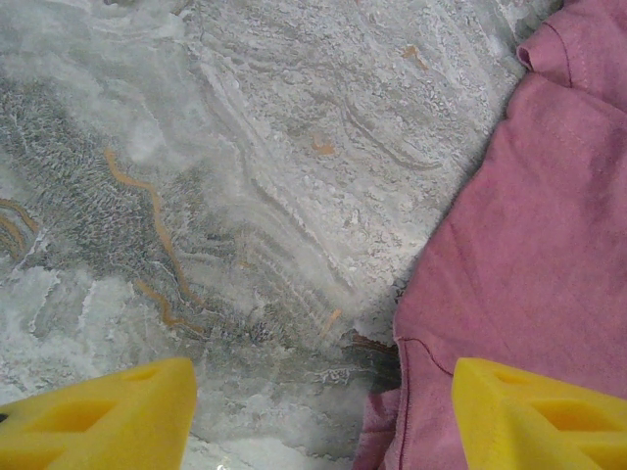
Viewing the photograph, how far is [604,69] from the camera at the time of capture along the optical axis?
184 millimetres

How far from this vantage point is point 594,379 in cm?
17.2

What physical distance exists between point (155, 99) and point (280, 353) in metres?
0.103

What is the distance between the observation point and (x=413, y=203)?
166 millimetres

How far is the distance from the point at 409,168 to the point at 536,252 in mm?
70

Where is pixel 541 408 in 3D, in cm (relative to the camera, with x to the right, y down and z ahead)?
(4.0, 3.1, 6.9)

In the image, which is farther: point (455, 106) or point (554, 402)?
point (455, 106)

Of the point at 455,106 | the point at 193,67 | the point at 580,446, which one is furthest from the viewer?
the point at 455,106

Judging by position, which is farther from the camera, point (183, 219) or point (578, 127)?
point (578, 127)

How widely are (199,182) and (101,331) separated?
0.197 feet

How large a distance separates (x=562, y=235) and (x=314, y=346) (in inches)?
4.96

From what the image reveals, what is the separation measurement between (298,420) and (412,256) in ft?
0.262

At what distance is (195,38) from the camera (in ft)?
0.465

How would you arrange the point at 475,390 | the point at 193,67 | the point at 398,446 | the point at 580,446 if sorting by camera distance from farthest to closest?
the point at 193,67 > the point at 398,446 > the point at 475,390 > the point at 580,446

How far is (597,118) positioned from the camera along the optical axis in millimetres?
181

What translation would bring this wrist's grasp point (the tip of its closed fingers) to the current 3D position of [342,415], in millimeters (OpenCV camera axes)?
(8, 35, 57)

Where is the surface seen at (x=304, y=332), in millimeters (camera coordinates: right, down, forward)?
(-5, 37, 147)

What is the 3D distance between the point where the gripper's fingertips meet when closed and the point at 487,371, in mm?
37

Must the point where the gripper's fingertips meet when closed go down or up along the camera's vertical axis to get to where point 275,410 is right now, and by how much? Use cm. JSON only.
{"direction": "down", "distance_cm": 3.0}

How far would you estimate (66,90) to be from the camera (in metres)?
0.128

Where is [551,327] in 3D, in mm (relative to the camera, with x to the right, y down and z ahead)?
(103, 41, 169)

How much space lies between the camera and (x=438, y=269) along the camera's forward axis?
16.1 centimetres

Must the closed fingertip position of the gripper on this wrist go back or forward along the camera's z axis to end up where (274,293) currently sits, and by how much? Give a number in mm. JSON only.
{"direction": "forward", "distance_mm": 52}

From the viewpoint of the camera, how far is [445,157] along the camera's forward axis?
172 millimetres

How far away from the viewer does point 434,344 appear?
0.143 meters

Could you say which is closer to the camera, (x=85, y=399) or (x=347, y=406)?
(x=85, y=399)

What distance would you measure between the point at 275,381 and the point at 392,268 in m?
0.064
